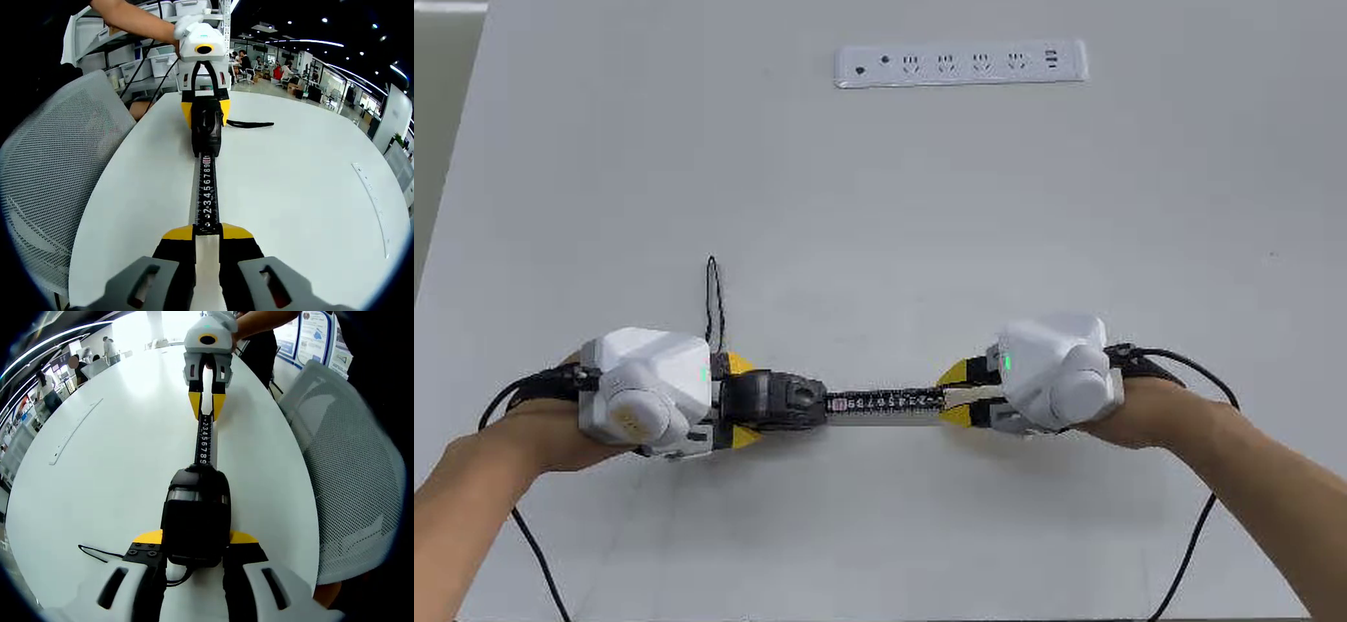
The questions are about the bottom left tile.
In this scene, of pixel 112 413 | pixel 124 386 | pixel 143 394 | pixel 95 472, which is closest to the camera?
pixel 95 472

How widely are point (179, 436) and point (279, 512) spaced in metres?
0.201

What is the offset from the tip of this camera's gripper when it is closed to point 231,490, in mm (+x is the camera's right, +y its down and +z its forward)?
(36, -30, 63)

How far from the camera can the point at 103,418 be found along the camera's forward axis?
280 mm

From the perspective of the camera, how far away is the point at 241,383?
14.92 inches

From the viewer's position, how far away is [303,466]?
0.200m

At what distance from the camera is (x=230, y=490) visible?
178 mm

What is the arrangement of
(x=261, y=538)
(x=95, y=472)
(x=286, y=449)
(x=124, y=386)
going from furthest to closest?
(x=124, y=386) > (x=286, y=449) > (x=95, y=472) > (x=261, y=538)

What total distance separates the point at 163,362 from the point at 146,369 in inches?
5.55

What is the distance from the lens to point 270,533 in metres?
0.145

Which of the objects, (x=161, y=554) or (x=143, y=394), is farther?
(x=143, y=394)

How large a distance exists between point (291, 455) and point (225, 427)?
13.6 cm

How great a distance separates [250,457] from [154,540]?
18.1 cm

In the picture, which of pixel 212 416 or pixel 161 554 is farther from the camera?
pixel 212 416

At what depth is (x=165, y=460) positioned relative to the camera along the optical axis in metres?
0.203

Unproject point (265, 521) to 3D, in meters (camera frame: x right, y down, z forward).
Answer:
(0.082, 0.068, 0.153)

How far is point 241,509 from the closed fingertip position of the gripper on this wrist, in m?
0.068

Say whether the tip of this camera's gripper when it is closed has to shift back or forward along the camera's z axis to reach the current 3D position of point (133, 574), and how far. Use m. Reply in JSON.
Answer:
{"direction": "back", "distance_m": 0.069}

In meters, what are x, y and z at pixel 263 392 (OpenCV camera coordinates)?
(0.193, -0.236, 0.347)

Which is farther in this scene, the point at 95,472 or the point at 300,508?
the point at 95,472

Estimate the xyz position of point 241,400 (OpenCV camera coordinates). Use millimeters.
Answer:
(101, -173, 306)

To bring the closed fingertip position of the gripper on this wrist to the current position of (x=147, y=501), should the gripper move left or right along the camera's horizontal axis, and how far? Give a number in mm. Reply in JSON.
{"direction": "left", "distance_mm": 74}

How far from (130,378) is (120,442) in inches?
17.92

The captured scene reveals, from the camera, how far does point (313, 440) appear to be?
0.231m

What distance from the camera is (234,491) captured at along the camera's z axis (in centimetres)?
17.7

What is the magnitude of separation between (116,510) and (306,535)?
0.274 meters

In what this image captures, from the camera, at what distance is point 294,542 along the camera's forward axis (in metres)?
0.134
